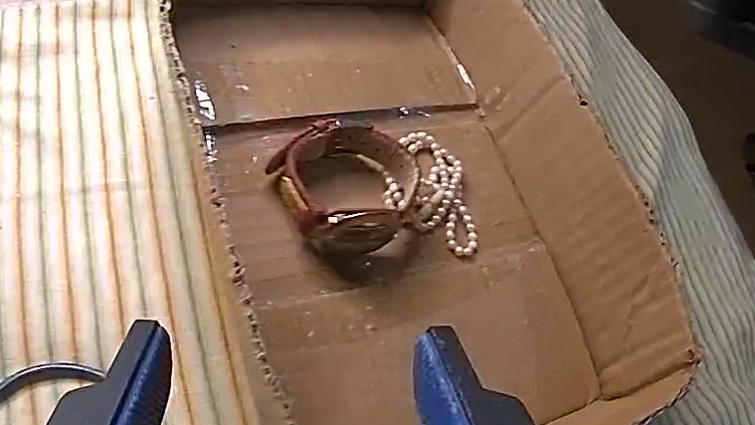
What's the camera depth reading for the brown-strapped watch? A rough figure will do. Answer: The brown-strapped watch has a depth from the camera of 24cm.
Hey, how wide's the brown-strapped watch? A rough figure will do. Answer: The span of the brown-strapped watch from edge to edge is 6cm.
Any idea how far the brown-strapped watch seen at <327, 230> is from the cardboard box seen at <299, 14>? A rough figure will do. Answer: The segment joining the brown-strapped watch seen at <327, 230> and the cardboard box seen at <299, 14> has a length of 14cm.
